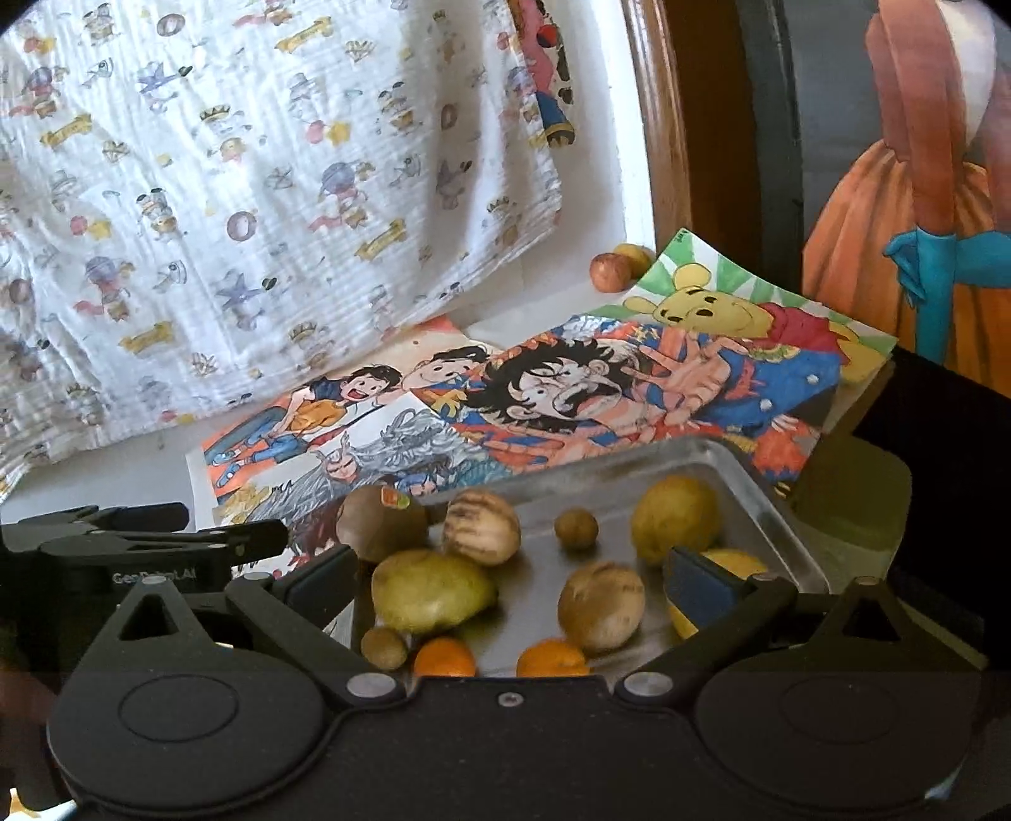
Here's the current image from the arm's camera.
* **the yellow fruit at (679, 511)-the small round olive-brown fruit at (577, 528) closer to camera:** The yellow fruit.
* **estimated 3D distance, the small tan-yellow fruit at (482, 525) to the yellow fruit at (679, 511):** 118 millimeters.
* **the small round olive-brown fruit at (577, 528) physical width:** 28 millimeters.
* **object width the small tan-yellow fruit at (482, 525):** 50 millimeters.
